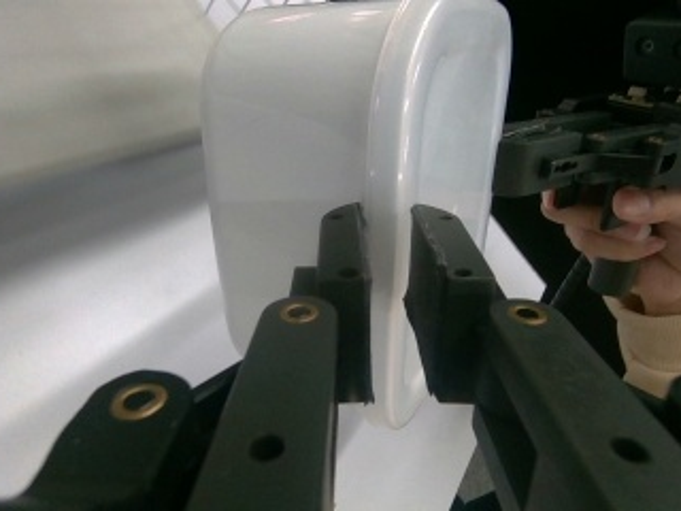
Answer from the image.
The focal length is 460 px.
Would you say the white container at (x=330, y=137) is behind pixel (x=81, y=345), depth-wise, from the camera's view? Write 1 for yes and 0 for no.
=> 0
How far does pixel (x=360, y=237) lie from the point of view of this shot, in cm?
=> Maybe 9.9 centimetres.
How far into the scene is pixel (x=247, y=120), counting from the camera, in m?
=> About 0.146 metres from the camera.
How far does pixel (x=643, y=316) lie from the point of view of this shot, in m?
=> Around 0.305 metres.
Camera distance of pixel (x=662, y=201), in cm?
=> Close to 21.4 centimetres.
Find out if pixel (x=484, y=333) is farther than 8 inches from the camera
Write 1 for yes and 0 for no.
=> 0
